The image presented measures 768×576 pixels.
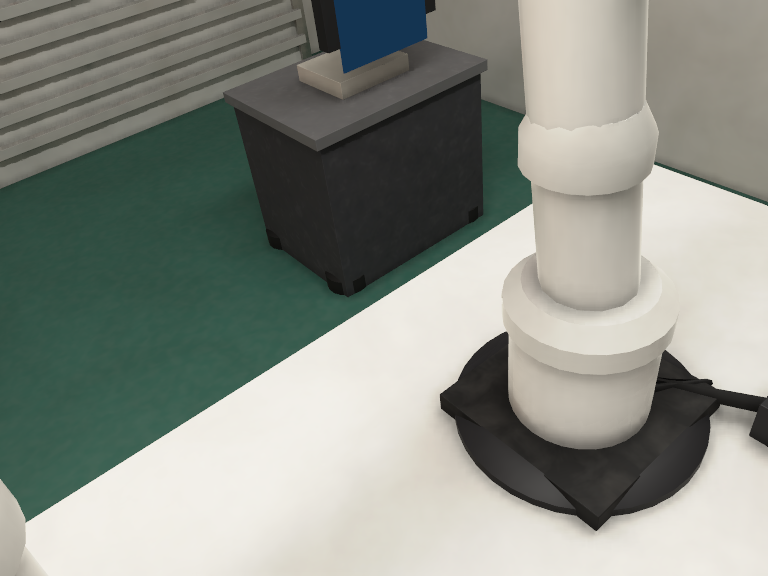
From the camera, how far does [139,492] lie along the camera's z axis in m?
1.042

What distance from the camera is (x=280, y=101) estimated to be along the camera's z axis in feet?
7.732

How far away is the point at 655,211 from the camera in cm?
144.9

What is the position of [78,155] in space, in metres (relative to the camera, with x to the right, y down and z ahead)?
(-1.640, -0.711, 3.690)

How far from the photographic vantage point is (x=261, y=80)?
2518 millimetres

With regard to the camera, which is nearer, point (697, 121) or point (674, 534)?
point (674, 534)

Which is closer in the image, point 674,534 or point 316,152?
point 674,534

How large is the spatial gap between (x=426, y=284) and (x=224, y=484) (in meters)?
0.541

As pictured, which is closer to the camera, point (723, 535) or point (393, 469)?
point (723, 535)

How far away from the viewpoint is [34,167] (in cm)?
357.1

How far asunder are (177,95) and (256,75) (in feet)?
1.700

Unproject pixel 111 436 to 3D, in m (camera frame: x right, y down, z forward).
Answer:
(-0.852, 0.465, 2.151)

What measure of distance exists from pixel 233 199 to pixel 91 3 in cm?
127.2

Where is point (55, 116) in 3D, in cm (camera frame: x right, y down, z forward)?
(-168.6, -88.0, 352.8)

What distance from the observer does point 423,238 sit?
2.675m

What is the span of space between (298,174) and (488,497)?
1.613m

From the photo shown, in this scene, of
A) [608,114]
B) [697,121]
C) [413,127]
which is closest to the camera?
[608,114]

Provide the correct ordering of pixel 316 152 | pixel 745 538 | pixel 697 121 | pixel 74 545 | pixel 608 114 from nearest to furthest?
pixel 608 114
pixel 745 538
pixel 74 545
pixel 316 152
pixel 697 121

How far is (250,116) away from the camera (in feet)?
7.997

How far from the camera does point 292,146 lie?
2.293 metres

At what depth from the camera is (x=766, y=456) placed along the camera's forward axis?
0.972 meters

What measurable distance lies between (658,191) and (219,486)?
43.11 inches

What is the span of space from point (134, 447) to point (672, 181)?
1.684 meters
